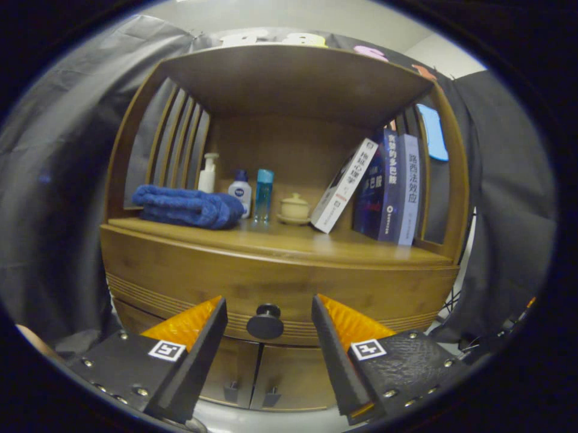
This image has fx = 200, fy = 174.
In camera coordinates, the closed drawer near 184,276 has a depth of 0.196 m.
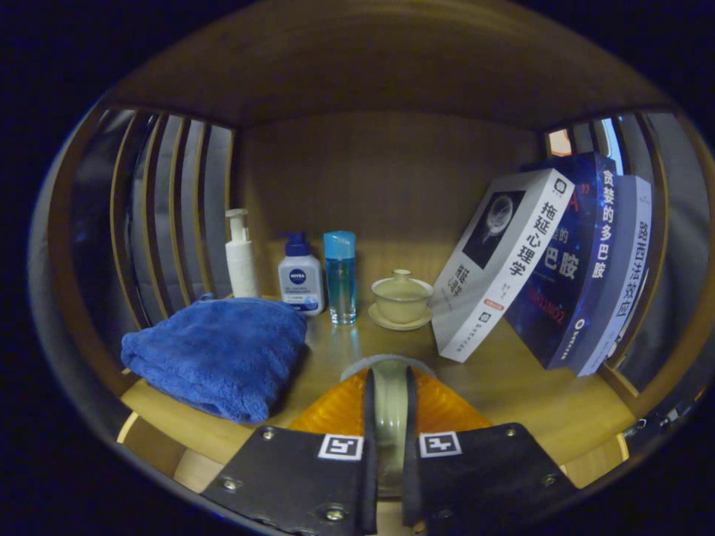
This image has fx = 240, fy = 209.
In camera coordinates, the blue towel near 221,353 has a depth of 0.169 m.
